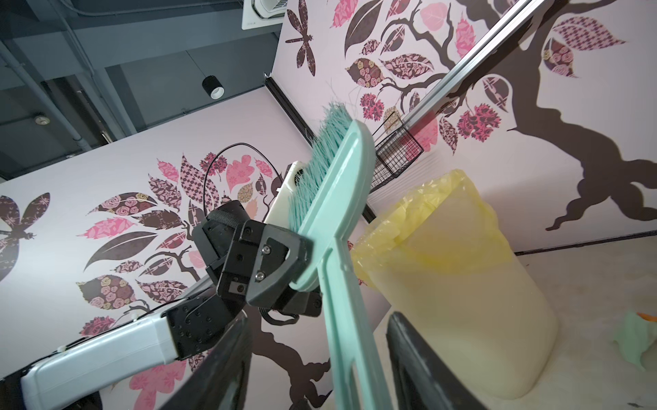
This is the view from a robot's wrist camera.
the spot at (295, 114) distance to camera - 37.8 in
the spot at (268, 173) distance from lens - 33.9 in
range to the spot at (256, 273) - 7.7 in
camera-to-spot at (300, 117) distance - 38.0 in
greater camera distance (the spot at (460, 350), the spot at (61, 297)) - The spot at (61, 297)
depth at the spot at (506, 187) - 21.9 in
